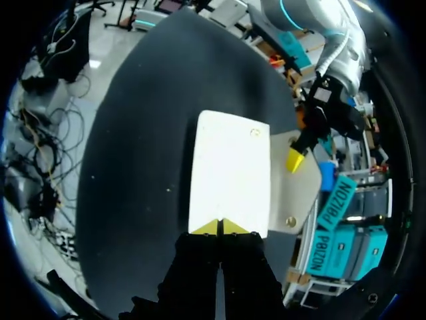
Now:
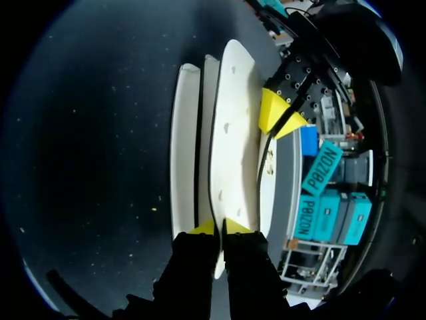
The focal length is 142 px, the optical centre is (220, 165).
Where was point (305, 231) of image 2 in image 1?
[318, 266]
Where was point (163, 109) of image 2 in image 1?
[181, 144]
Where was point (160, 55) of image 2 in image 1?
[180, 115]
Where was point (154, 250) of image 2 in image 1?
[162, 212]
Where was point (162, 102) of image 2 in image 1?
[180, 140]
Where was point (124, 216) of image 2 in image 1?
[153, 187]
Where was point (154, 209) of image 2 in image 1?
[168, 189]
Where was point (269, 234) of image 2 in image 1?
hidden
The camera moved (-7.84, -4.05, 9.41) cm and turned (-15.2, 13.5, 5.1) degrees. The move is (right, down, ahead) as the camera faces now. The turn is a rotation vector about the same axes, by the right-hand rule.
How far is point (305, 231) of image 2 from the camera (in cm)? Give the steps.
Match in image 1: (318, 266)
Lens distortion: too large to triangulate
Depth by eye ≈ 83.6 cm
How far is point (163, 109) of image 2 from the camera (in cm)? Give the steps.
Match in image 1: (181, 144)
Lens distortion: too large to triangulate
Depth by eye ≈ 10.1 cm
